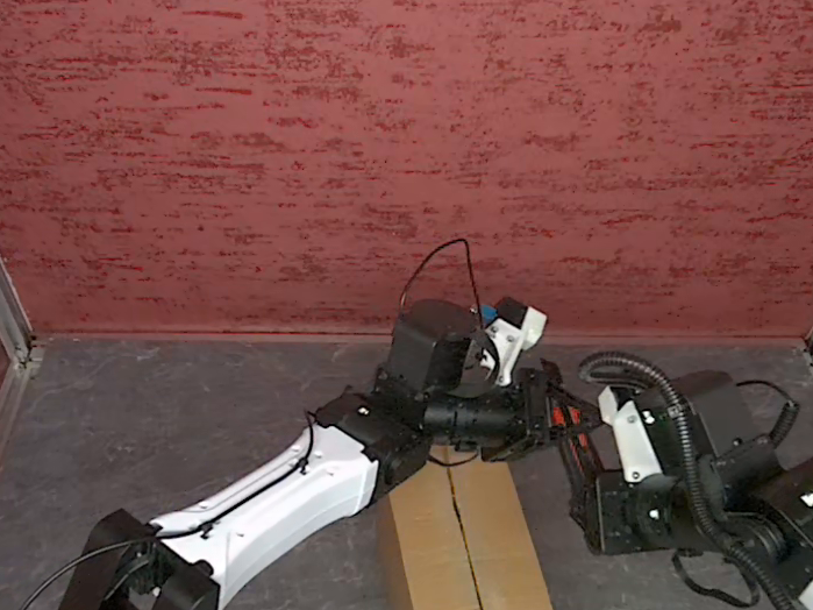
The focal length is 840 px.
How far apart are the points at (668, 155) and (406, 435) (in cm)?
58.6
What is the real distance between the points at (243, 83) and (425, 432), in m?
0.504
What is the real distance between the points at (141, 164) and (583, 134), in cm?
53.7
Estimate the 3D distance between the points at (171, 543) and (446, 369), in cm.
27.4
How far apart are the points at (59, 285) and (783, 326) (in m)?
1.058
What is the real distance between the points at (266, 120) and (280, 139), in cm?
2.6
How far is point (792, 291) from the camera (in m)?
1.200
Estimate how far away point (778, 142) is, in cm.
101.5
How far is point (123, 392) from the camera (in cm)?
117.8
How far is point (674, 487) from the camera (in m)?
0.614
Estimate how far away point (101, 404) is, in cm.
115.0
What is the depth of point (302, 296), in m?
1.206
